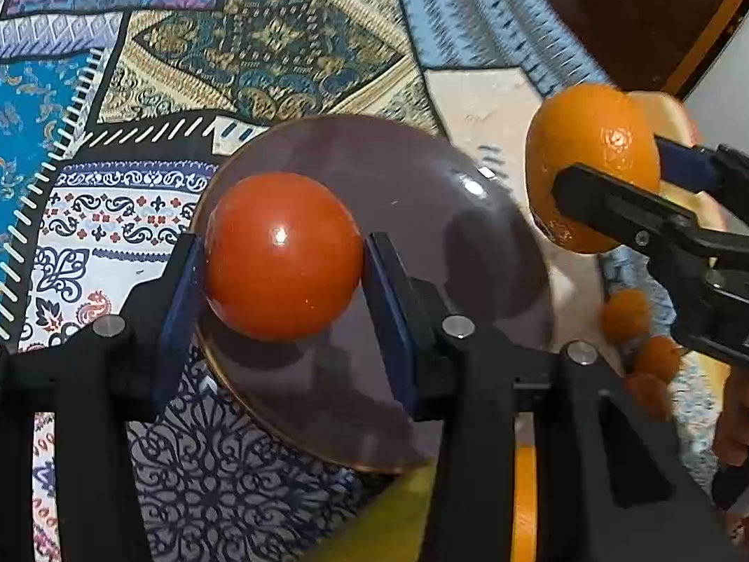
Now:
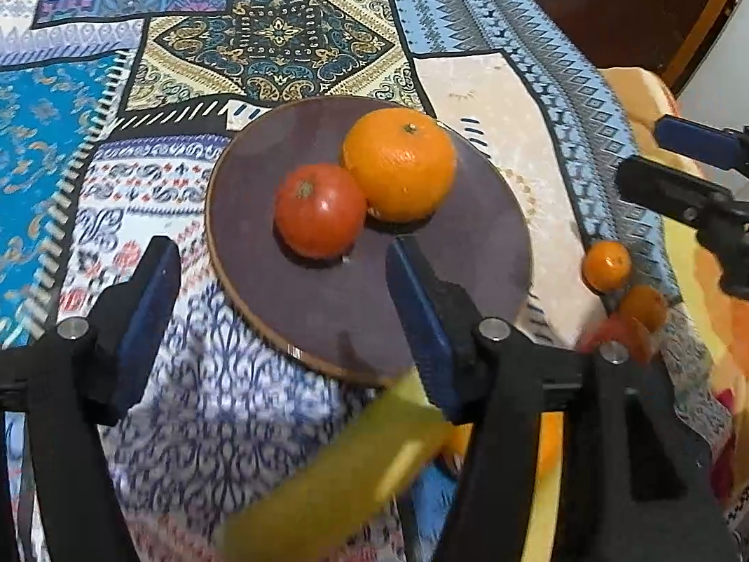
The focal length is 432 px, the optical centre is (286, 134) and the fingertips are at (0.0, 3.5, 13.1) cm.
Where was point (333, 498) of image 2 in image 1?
out of view
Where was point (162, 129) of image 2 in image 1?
[136, 151]
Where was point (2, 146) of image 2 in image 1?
out of view
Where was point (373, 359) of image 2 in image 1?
[377, 432]
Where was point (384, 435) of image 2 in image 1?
[398, 518]
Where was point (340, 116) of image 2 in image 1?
[348, 141]
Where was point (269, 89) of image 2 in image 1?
[263, 104]
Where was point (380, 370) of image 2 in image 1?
[387, 449]
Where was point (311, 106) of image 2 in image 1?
[313, 127]
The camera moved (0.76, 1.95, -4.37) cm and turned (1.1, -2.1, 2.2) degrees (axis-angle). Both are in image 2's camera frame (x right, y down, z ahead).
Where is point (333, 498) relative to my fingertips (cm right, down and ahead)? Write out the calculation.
In image 1: out of view, so can't triangulate
Estimated depth ≈ 11.4 cm
Right of the camera ≈ 1.7 cm
Down from the camera ≈ 13.2 cm
Offset = (right, down, depth) − fingertips = (1.7, 13.2, 11.4) − (0.0, 3.5, 13.1) = (1.7, 9.7, -1.7) cm
Between the fingers? no
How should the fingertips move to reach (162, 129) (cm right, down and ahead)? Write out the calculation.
In image 1: (136, 151)
Lens distortion: small
Without the rotation = (136, 151) rotated by (-1.1, 2.1, -2.2) degrees = (154, 164)
Parallax in y = 164 − 129 = 35 px
Pixels from centre = 164 − 134 = 30 px
Depth = (focal length × move down − pixels from centre × move ahead) / parallax = (432 × 1.95 − 30 × (-4.37)) / 35 = (842.4 − (-131.1)) / 35 = 973.5 / 35 = 27.8 cm
Right of the camera ≈ -8.2 cm
Down from the camera ≈ -0.3 cm
Offset = (right, down, depth) − fingertips = (-8.2, -0.3, 27.8) − (0.0, 3.5, 13.1) = (-8.2, -3.8, 14.7) cm
Between the fingers? no
